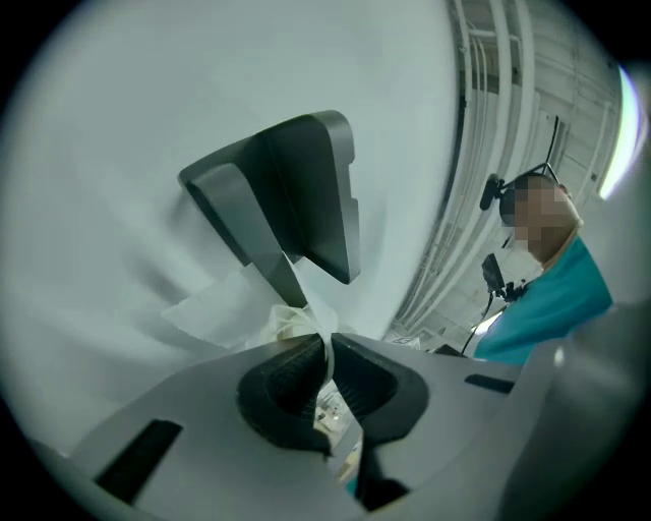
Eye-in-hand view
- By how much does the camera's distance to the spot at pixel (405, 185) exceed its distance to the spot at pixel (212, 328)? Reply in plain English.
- The depth gap between the spot at pixel (212, 328) and the farther spot at pixel (405, 185) is 24.0 centimetres.
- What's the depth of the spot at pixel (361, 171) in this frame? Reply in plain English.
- The estimated depth of the spot at pixel (361, 171) from the camera is 23.8 centimetres.
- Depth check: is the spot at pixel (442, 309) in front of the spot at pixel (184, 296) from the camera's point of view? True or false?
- false
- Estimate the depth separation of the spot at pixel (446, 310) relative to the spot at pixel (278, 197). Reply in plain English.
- Taking the spot at pixel (278, 197) as the reference, the spot at pixel (446, 310) is farther away by 218.8 centimetres.
